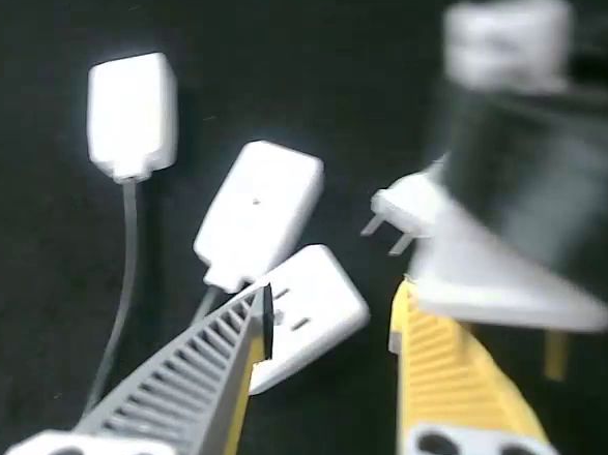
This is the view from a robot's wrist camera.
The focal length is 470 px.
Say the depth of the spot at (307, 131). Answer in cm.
Roughly 21.1 cm.
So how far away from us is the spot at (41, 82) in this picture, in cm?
Roughly 23.4 cm.
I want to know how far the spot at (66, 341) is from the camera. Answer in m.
About 0.180 m.
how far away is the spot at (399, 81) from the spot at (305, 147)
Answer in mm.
They're about 55 mm apart.
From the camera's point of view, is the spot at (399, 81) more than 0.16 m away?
yes
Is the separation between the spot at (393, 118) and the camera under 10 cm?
no
